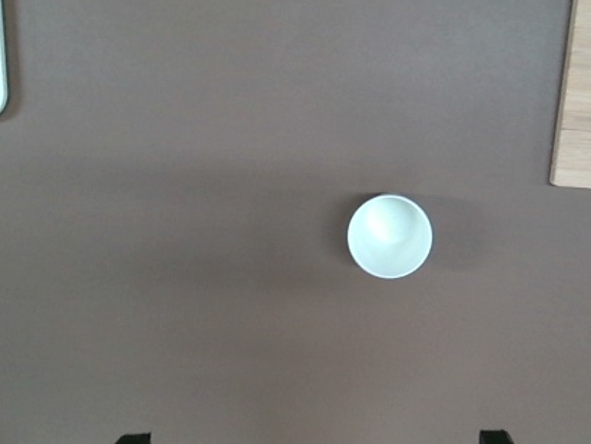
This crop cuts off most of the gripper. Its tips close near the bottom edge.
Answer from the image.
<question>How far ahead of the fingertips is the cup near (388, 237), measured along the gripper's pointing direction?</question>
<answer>Around 38.0 cm forward.</answer>
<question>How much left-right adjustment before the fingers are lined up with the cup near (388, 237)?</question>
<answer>Around 4.9 cm right.</answer>
